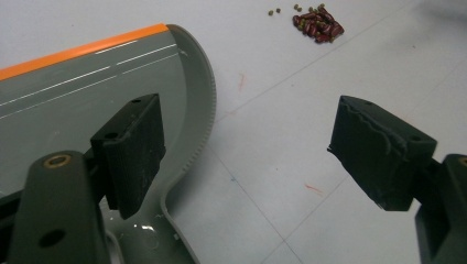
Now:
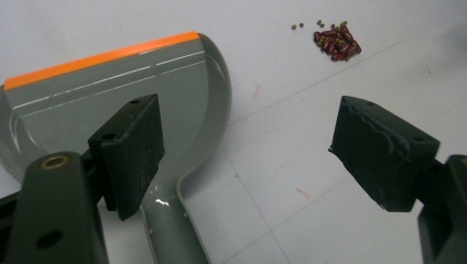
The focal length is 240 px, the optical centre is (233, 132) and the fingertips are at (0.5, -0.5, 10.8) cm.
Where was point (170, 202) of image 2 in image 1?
[154, 224]
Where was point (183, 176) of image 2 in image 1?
[167, 188]
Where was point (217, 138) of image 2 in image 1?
[203, 137]
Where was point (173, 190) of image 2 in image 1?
[157, 208]
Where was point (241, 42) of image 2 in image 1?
[217, 31]
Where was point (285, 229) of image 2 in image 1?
[301, 235]
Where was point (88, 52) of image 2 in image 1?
[32, 54]
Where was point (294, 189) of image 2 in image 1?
[303, 186]
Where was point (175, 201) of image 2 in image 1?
[161, 221]
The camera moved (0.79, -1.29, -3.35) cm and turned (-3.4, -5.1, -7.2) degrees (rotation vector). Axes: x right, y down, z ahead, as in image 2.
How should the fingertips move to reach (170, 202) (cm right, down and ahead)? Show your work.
In image 1: (154, 224)
Lens distortion: small
With the camera's turn undone = (154, 224) rotated by (3.4, 5.1, 7.2) degrees = (169, 197)
Shift in y = 197 - 202 = -5 px, too small to triangulate
Depth by eye: about 15.9 cm
Right of the camera = (x - centre x) * depth / focal length = (170 - 233) * 15.9 / 240 = -4.2 cm
Down from the camera = (y - centre y) * depth / focal length = (202 - 132) * 15.9 / 240 = 4.6 cm
From the fingertips = (right, down, depth) - fingertips = (-4.2, 4.6, 15.9) - (0.5, -0.5, 10.8) = (-4.7, 5.1, 5.1) cm
Between the fingers? no
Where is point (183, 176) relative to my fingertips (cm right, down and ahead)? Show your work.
In image 1: (167, 188)
Lens distortion: small
With the camera's turn undone = (167, 188) rotated by (3.4, 5.1, 7.2) degrees = (185, 165)
Shift in y = 165 - 176 = -11 px
Pixels from centre = 165 - 132 = 33 px
Depth = (focal length * move down - pixels from centre * move ahead) / shift = (240 * (-1.29) - 33 * (-3.35)) / (-11) = (-309.6 - (-110.55)) / (-11) = -199.05 / (-11) = 18.1 cm
Right of the camera = (x - centre x) * depth / focal length = (183 - 233) * 18.1 / 240 = -3.8 cm
Down from the camera = (y - centre y) * depth / focal length = (176 - 132) * 18.1 / 240 = 3.3 cm
From the fingertips = (right, down, depth) - fingertips = (-3.8, 3.3, 18.1) - (0.5, -0.5, 10.8) = (-4.3, 3.8, 7.3) cm
Between the fingers? no
